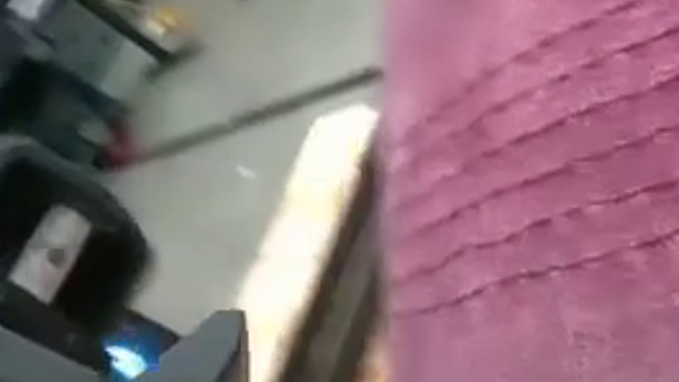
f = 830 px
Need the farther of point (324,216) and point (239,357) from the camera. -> Point (324,216)
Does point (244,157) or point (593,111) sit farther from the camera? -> Point (244,157)
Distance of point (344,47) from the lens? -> ~304 centimetres
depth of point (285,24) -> ~364 centimetres
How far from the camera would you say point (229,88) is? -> ~376 centimetres
